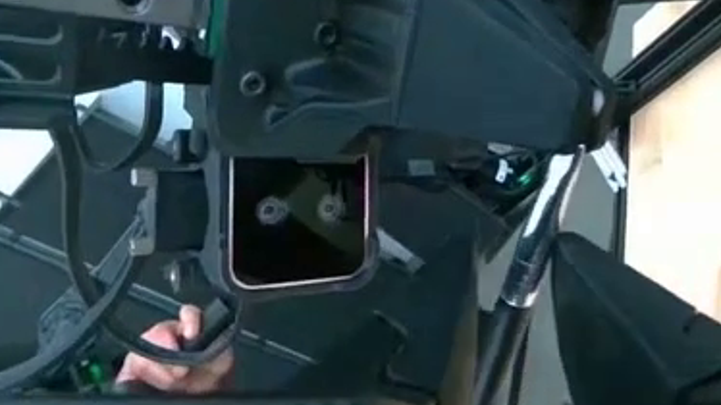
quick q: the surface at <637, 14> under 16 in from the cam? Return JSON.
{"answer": false}
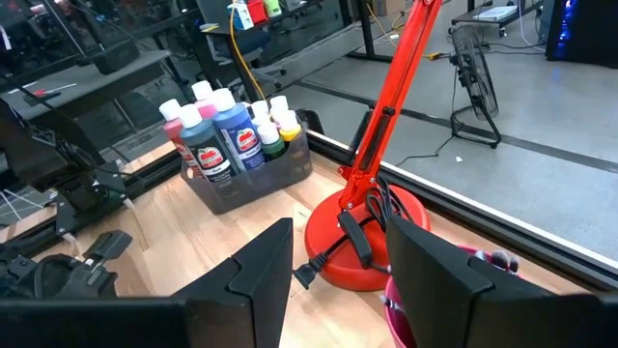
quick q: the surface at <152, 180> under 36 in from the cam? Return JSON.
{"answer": true}
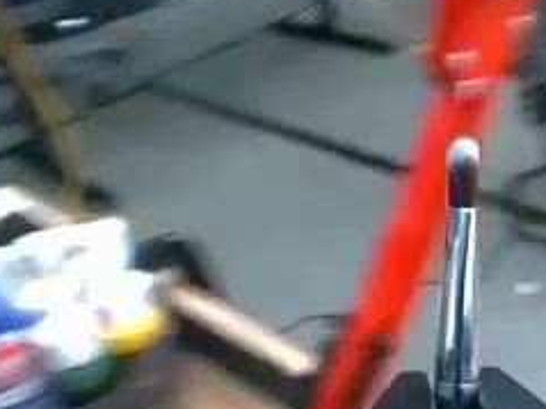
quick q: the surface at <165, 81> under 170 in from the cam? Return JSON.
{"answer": true}
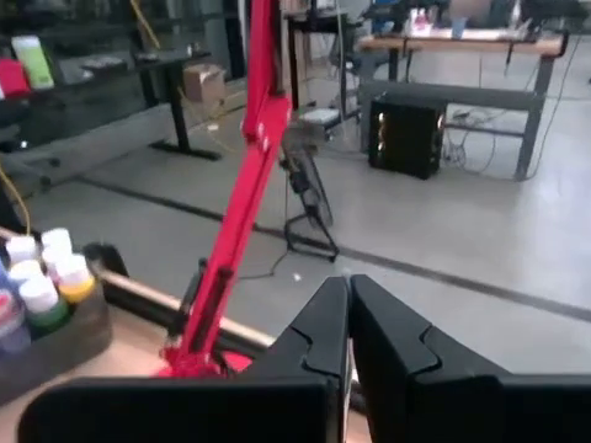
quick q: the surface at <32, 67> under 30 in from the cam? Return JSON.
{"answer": false}
